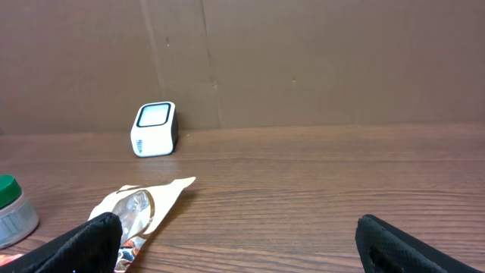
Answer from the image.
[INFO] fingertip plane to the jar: 7.4 inches
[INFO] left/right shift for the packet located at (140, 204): Left by 5.4 inches
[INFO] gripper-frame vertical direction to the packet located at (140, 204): Down
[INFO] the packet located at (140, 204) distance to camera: 13.3 inches
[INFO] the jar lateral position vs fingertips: Left by 12.2 inches
